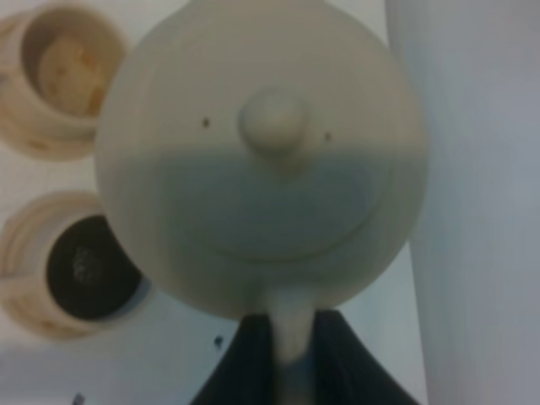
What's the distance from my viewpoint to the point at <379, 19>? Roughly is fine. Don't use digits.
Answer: Forty-two centimetres.
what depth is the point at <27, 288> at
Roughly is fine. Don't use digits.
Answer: Twenty-one centimetres.
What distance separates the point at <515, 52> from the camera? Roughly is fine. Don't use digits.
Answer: Thirty-nine centimetres.
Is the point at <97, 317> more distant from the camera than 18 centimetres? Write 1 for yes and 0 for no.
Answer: 1
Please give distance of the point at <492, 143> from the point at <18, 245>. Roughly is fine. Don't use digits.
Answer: Thirty-five centimetres.
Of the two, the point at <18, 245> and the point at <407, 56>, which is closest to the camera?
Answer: The point at <18, 245>.
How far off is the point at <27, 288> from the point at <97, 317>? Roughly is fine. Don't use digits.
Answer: Three centimetres.
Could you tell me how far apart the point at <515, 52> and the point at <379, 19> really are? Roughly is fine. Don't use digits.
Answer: Eleven centimetres.
